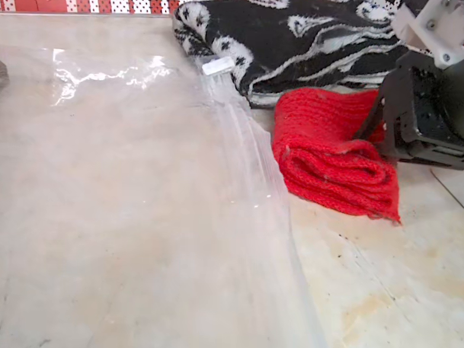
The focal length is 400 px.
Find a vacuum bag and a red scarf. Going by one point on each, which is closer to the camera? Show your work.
Vacuum bag: pixel (140, 271), depth ≈ 26.6 cm
Red scarf: pixel (330, 161), depth ≈ 33.9 cm
Comparison: 26.6 < 33.9
Answer: vacuum bag
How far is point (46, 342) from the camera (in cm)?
22.1
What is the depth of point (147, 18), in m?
0.571
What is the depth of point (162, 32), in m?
0.549
